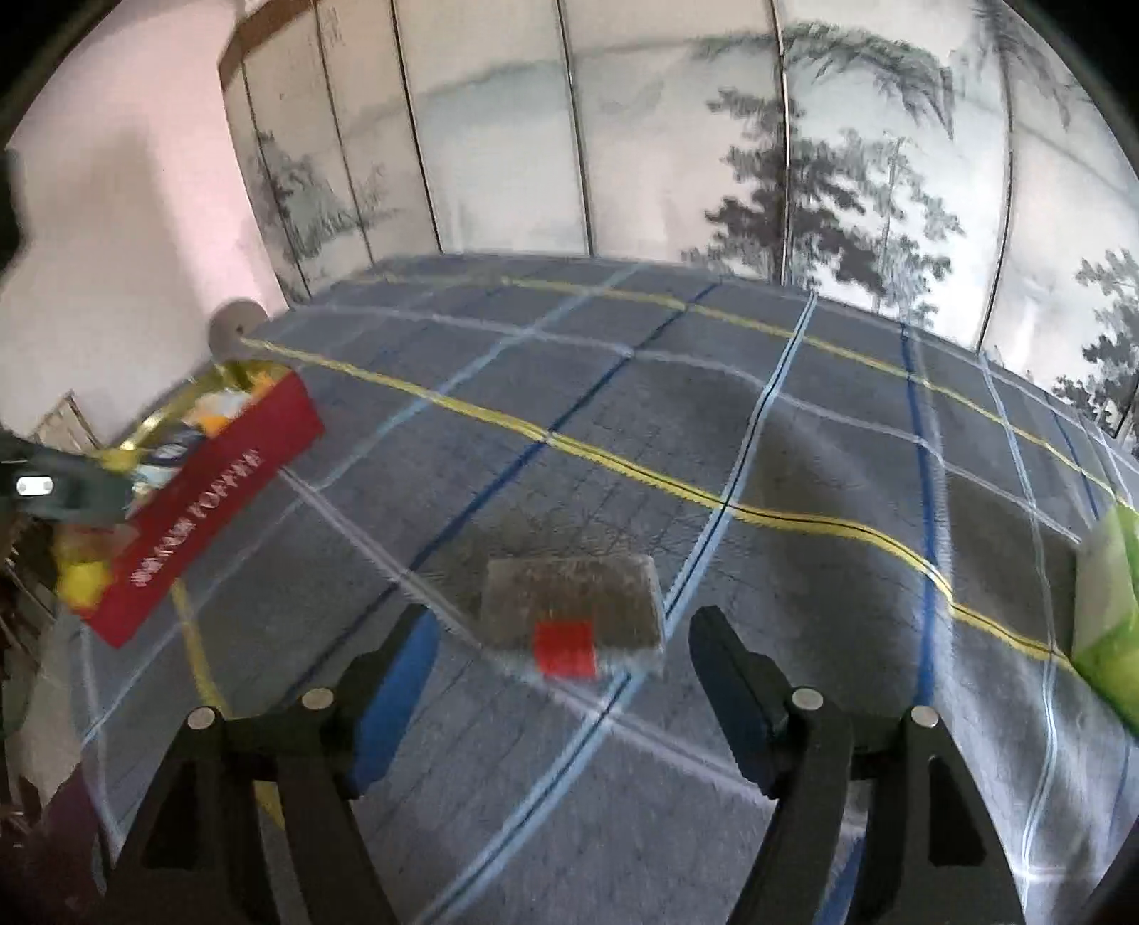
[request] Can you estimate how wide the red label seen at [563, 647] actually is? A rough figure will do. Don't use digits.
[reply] Two centimetres.
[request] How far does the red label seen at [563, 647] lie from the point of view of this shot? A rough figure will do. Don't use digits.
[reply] Twelve centimetres.
